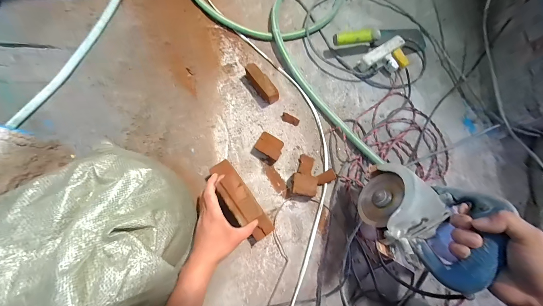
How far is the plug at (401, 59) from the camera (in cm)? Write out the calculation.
Endpoints: (395, 50), (406, 67)
True size ≈ 5.2 cm
Size in pixels = √((406 - 395)² + (67 - 50)²) = 20 px
Focal length ≈ 230 px
Distance = focal length · true size / size in pixels = 230 · 5.2 / 20 = 59.8 cm
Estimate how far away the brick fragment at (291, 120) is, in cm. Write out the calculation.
Endpoints: (281, 115), (299, 123)
True size ≈ 4.9 cm
Size in pixels = √((299 - 281)² + (123 - 115)²) = 20 px
Distance = focal length · true size / size in pixels = 230 · 4.9 / 20 = 56.4 cm
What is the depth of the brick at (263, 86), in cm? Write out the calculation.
Endpoints: (246, 64), (275, 101)
True size ≈ 11.9 cm
Size in pixels = √((275 - 246)² + (101 - 64)²) = 47 px
Distance = focal length · true size / size in pixels = 230 · 11.9 / 47 = 58.2 cm
